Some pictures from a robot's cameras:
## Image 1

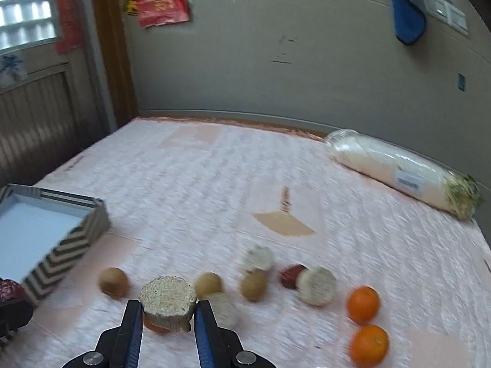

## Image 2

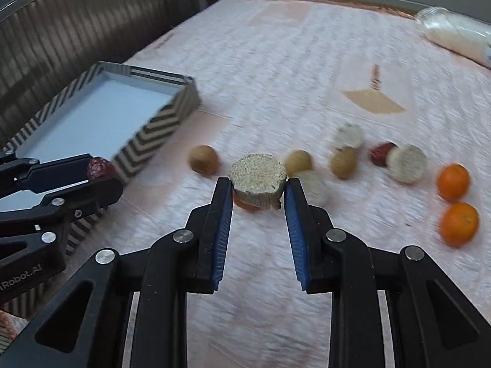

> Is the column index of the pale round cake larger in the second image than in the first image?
Yes.
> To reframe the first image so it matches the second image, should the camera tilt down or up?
Down.
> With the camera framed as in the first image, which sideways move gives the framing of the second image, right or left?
Left.
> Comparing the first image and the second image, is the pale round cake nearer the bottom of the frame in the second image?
No.
